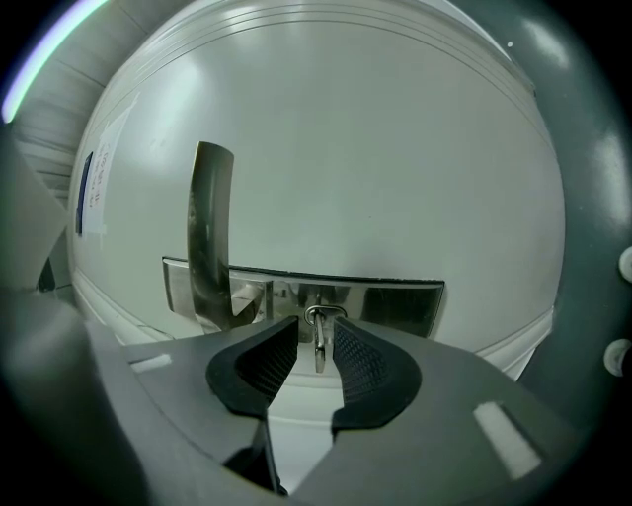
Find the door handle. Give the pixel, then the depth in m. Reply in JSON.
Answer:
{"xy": [209, 216], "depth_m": 0.073}

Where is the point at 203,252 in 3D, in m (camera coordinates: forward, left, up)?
(0.074, 0.065, -0.002)

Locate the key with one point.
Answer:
[319, 357]

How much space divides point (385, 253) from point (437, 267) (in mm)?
68

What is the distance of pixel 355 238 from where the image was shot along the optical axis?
0.13m

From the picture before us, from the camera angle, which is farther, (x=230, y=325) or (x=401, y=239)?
(x=401, y=239)

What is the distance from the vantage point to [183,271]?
0.424ft

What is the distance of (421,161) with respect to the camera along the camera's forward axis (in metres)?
0.13

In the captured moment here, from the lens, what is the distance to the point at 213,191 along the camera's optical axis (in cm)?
7.2

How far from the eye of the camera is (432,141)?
123 mm

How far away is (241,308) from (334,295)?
8.5 cm

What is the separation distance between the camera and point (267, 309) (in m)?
0.13

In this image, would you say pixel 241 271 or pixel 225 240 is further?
pixel 241 271

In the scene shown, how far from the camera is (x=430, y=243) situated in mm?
133

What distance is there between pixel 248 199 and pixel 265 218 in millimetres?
26

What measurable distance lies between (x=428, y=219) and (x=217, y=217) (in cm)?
18.1

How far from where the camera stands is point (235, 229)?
0.438 ft

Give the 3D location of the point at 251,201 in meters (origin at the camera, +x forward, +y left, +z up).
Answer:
(0.131, 0.062, 0.046)

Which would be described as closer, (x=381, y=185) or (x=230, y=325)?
(x=230, y=325)
